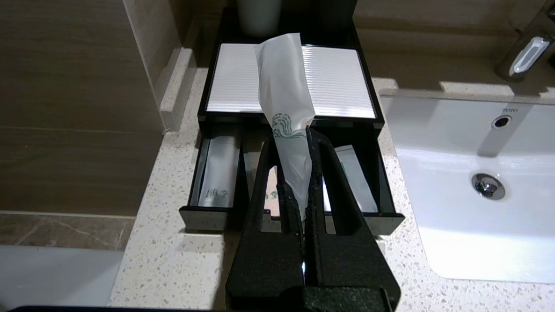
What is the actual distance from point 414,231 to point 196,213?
23.9 cm

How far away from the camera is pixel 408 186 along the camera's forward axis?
55.9 cm

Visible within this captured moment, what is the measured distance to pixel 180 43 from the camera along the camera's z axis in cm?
46.2

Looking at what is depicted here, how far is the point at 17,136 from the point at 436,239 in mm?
652

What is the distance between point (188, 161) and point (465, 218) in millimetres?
469

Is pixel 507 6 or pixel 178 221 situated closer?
pixel 178 221

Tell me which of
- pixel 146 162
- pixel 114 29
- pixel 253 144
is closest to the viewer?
pixel 114 29

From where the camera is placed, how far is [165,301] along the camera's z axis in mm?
283

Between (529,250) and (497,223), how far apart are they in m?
0.06

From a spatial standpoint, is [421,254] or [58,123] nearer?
[421,254]

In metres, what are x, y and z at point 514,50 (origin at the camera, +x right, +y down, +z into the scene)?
(0.396, -0.176, 0.515)

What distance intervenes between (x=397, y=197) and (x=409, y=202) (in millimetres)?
15

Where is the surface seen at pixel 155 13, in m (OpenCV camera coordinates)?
(-0.142, -0.166, 0.352)

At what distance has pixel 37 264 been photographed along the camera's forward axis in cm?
51.1

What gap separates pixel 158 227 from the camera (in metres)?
0.33

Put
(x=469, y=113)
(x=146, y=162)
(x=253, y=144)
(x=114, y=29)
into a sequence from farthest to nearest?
(x=469, y=113) → (x=146, y=162) → (x=253, y=144) → (x=114, y=29)

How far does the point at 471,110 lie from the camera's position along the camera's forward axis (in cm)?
53.9

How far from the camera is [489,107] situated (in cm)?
53.4

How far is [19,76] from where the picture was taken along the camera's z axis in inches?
13.39

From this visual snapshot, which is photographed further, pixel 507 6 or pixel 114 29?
pixel 507 6

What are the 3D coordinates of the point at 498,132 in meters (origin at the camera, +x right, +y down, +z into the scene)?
(0.412, -0.043, 0.575)

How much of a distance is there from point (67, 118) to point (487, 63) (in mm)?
695

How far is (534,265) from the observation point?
18.92 inches
